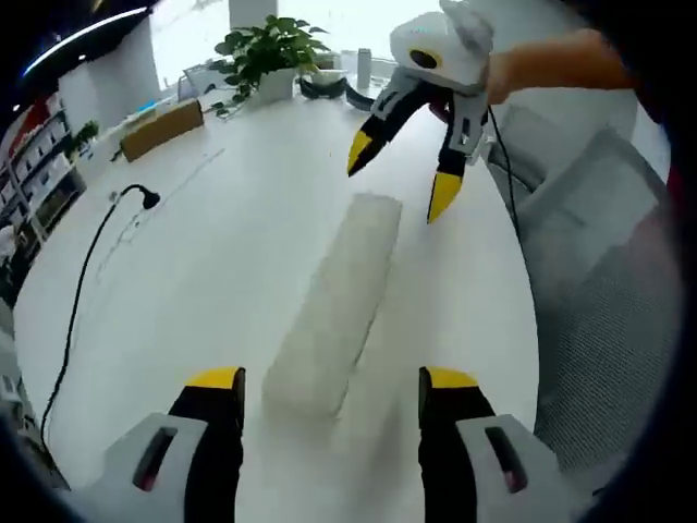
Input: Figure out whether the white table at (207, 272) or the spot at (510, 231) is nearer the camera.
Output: white table at (207, 272)
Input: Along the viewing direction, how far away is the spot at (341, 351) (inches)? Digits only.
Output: 7.1
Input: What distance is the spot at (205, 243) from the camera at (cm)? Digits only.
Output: 24.5
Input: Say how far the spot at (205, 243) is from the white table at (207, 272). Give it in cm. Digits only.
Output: 4.8
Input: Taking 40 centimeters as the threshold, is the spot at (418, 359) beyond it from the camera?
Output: no
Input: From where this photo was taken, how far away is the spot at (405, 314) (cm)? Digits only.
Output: 20.4
